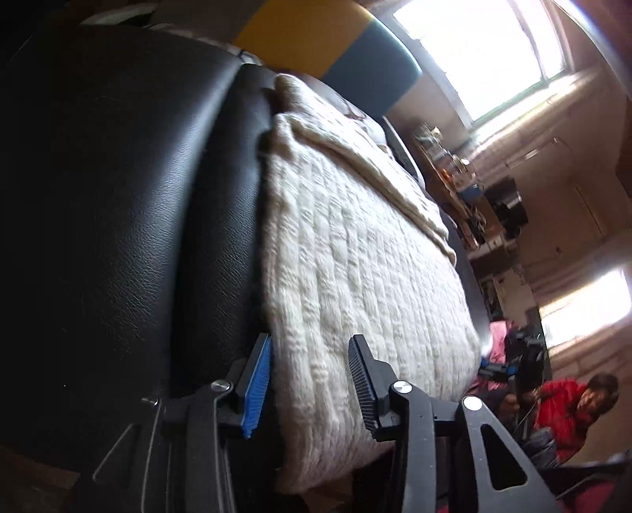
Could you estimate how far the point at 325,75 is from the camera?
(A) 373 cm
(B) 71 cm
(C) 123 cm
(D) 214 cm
B
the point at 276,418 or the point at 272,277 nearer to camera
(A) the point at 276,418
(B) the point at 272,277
A
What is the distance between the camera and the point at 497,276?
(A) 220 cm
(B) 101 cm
A
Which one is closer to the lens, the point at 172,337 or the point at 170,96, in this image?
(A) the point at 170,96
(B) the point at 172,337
B
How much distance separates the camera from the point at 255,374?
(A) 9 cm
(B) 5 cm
A
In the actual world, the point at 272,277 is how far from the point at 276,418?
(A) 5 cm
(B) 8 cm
B
